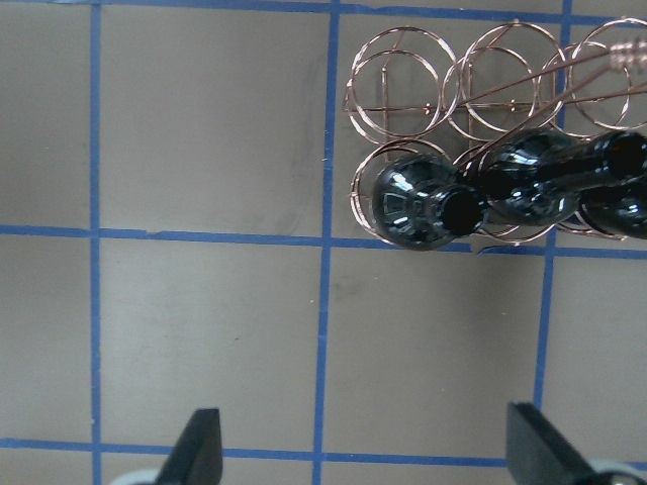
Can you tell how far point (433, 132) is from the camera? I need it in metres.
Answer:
Roughly 0.483m.
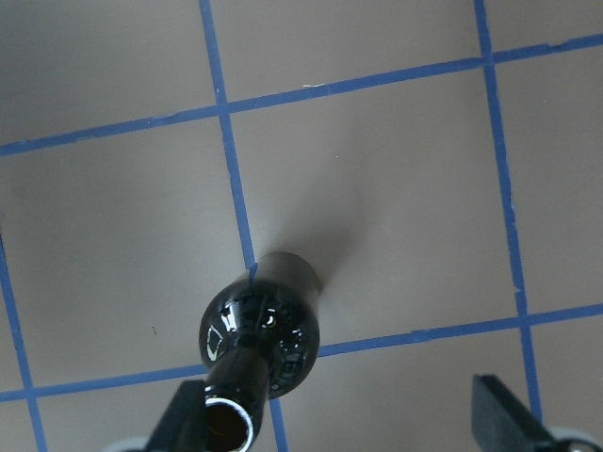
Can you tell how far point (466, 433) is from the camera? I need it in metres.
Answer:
Roughly 0.410m.
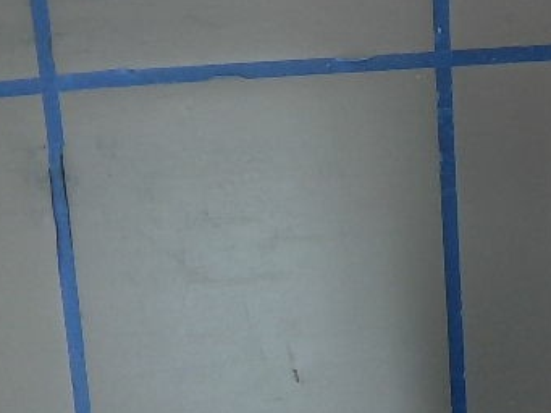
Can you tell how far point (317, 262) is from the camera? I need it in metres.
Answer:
Roughly 0.472m.
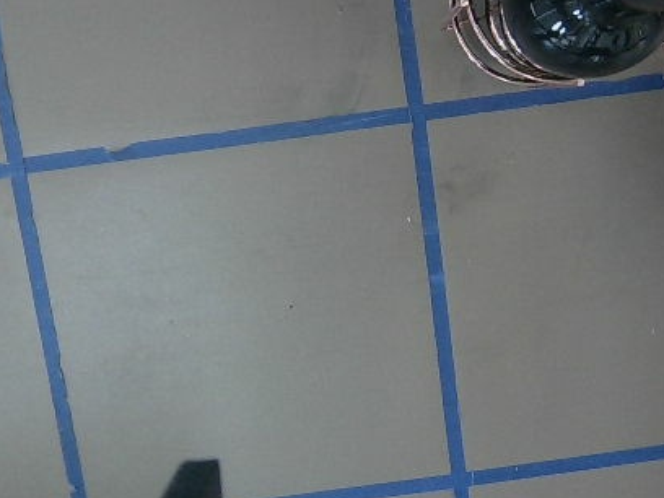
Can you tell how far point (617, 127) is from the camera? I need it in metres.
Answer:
Roughly 0.444m.
